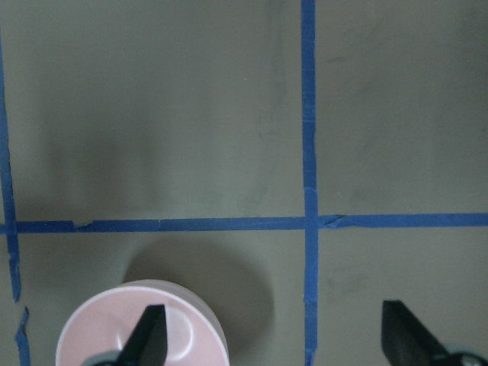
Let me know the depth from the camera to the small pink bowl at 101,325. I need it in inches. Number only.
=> 10.3
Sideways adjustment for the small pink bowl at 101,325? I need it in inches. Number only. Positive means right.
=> -4.7
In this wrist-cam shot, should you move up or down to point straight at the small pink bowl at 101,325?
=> down
